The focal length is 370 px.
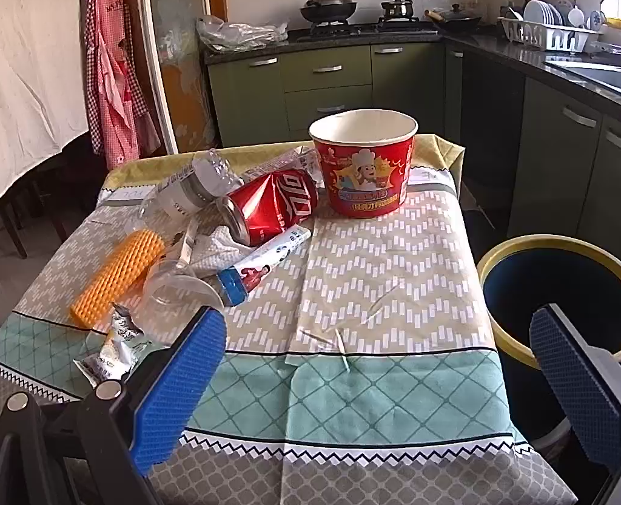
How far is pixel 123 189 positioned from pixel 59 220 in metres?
1.509

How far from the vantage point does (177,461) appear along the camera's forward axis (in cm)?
24.6

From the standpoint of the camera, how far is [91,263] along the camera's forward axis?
1.568ft

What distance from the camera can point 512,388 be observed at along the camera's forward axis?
0.352 metres

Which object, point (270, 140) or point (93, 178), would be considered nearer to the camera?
point (93, 178)

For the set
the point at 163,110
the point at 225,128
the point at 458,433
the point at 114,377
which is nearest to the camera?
the point at 458,433

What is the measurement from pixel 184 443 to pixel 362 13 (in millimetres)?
2419

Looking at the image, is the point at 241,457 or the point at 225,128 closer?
the point at 241,457

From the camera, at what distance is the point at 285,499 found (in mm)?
217

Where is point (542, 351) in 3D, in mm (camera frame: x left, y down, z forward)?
(-66, 31, 91)

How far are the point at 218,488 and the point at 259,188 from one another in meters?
0.324

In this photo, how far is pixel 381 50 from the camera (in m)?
1.688

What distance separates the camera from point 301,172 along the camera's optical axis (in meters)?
0.461

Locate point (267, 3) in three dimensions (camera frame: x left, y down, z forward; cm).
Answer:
(33.4, -154.6, 198.7)

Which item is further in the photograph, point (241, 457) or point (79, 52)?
point (79, 52)

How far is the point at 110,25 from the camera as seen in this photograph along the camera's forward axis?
44.58 inches

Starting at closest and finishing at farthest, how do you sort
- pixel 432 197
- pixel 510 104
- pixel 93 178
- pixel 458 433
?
pixel 458 433 → pixel 432 197 → pixel 510 104 → pixel 93 178

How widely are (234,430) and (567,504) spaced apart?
0.260 metres

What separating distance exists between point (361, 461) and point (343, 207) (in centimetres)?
31.4

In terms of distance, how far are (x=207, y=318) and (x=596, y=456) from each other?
110 millimetres

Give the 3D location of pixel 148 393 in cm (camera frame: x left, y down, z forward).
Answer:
(3.8, 3.3, 7.7)

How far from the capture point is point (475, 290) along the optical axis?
34.4 cm

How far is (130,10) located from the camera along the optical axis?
3.733 feet
